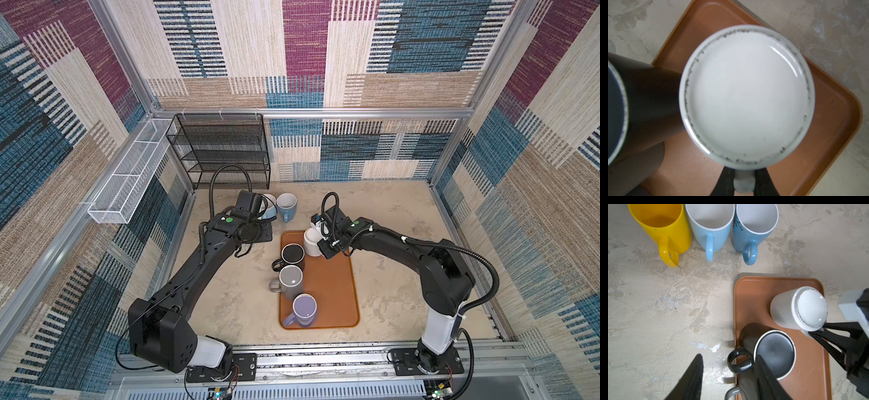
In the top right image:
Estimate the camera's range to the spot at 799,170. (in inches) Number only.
5.9
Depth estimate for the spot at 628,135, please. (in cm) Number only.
7.1
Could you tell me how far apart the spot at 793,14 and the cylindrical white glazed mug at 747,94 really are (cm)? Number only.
15.5
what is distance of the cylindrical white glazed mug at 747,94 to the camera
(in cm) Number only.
6.4
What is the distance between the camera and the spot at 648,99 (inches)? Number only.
3.2
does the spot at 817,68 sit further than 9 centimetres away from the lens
Yes.
